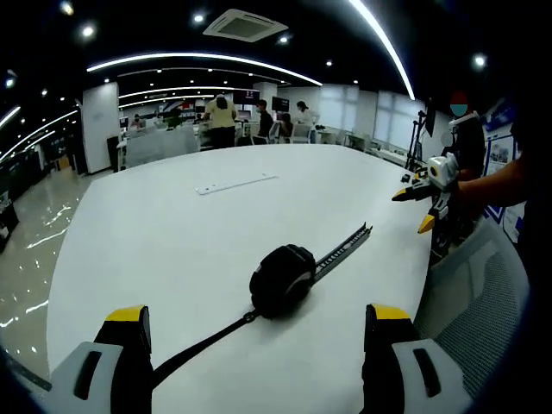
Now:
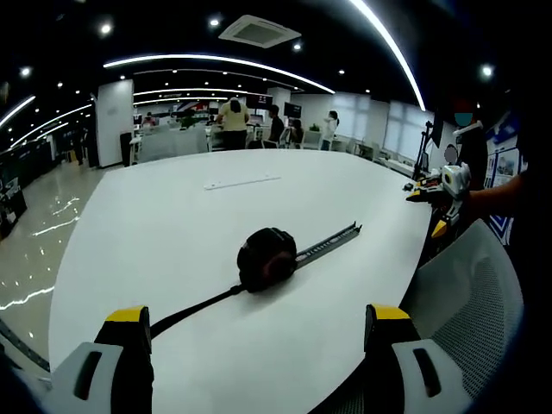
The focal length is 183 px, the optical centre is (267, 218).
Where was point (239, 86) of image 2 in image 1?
[225, 83]
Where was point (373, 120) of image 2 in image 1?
[362, 110]
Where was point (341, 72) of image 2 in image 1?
[329, 63]
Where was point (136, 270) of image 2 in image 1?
[132, 299]
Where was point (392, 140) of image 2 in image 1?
[382, 130]
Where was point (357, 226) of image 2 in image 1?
[367, 227]
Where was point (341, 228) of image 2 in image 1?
[353, 232]
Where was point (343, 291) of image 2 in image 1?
[363, 302]
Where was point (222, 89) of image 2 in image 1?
[207, 86]
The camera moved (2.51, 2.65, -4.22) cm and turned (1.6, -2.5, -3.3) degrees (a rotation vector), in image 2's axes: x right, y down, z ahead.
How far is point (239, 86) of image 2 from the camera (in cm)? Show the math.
Match in image 1: (225, 83)
Lens distortion: too large to triangulate
Depth by eye ~ 565.0 cm
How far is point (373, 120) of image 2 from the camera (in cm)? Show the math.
Match in image 1: (362, 110)
Lens distortion: too large to triangulate
Depth by eye ~ 468.4 cm
